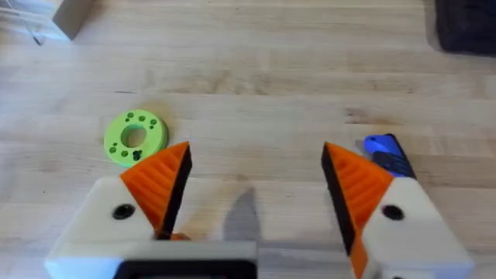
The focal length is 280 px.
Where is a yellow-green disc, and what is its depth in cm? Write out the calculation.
Location: (138, 118)
Opposite edges: (105, 151), (161, 120)
Size in the image = sqrt((161 - 105)^2 + (151 - 120)^2) = 64 px
Physical size ≈ 9.0 cm
Depth = focal length * physical size / size in the image = 280 * 9.0 / 64 = 39.4 cm
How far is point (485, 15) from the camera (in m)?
0.425
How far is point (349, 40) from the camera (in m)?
0.490
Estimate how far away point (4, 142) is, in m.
0.440
